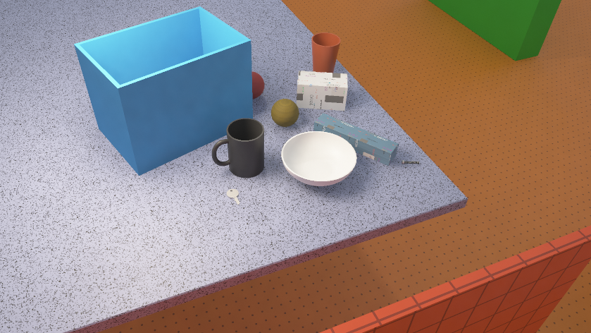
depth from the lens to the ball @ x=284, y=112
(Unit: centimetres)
Maybe 112 centimetres.
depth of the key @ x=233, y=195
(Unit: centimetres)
Maybe 99 centimetres.
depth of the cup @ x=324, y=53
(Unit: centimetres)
Maybe 126 centimetres.
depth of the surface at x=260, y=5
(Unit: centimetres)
Maybe 165 centimetres.
